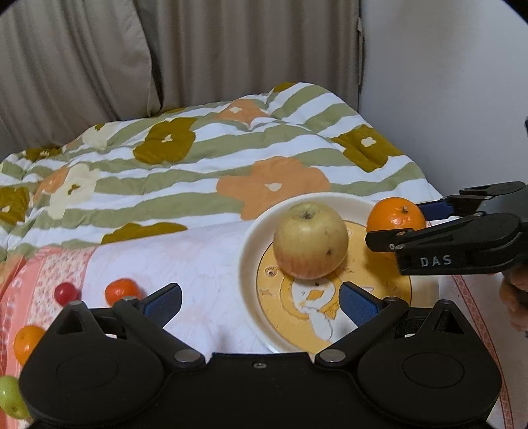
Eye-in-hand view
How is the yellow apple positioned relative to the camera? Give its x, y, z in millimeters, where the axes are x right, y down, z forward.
(43, 9, 200)

